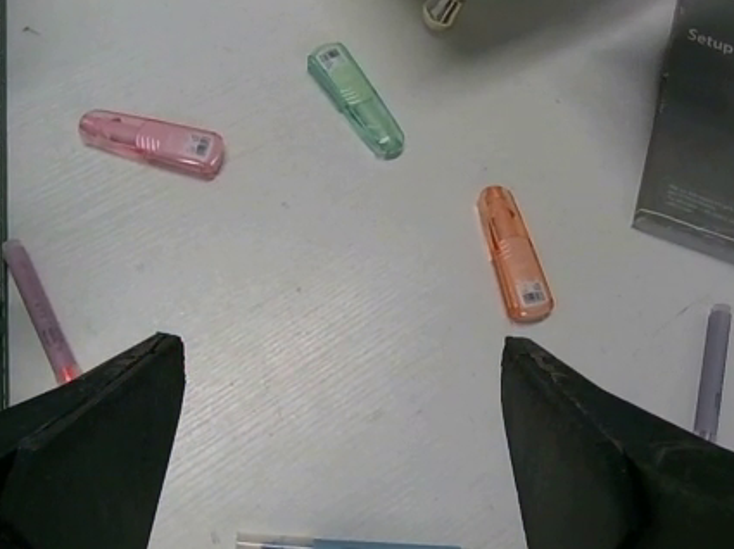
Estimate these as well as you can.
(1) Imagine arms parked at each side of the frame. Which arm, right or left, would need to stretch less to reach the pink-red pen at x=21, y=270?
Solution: left
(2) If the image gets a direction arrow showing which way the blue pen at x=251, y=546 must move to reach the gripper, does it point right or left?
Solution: right
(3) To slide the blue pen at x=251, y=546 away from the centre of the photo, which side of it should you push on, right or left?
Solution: right
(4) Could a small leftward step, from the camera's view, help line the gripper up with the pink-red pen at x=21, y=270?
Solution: yes
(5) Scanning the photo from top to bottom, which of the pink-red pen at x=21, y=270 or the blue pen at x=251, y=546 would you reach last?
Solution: the blue pen
